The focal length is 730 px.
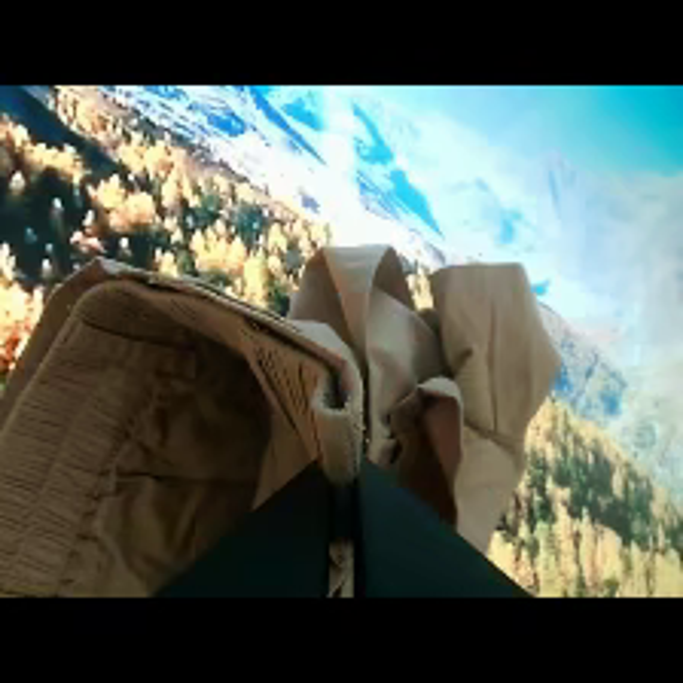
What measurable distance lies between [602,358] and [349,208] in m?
0.296

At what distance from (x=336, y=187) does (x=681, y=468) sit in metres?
0.473

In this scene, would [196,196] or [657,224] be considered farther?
[657,224]

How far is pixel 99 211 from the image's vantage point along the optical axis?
326 millimetres

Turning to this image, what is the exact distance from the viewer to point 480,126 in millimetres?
546

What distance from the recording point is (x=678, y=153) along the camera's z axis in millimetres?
783

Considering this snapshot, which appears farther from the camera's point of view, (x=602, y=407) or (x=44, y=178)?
(x=602, y=407)

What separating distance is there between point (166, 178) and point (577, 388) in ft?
1.253

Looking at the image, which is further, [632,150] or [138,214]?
[632,150]

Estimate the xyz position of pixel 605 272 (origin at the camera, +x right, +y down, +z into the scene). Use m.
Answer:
(0.248, -0.070, 0.634)

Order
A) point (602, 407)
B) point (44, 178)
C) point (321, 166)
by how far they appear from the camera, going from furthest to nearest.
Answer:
point (602, 407), point (321, 166), point (44, 178)

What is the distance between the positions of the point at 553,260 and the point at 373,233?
0.668 ft

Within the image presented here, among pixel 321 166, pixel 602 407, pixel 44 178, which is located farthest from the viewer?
pixel 602 407

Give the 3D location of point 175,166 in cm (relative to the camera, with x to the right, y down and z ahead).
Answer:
(-7.0, -9.2, 35.8)

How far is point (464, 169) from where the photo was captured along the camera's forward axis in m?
0.523

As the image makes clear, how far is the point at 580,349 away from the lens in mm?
593

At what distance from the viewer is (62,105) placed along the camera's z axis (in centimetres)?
32.3

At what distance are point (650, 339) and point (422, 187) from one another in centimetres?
31.8

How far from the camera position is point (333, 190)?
43.0 cm

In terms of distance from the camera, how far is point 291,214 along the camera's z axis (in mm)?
404

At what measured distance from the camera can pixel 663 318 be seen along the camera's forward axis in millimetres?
693

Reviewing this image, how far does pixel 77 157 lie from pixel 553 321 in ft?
1.262

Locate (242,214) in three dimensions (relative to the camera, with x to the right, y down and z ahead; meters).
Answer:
(-0.040, -0.073, 0.382)
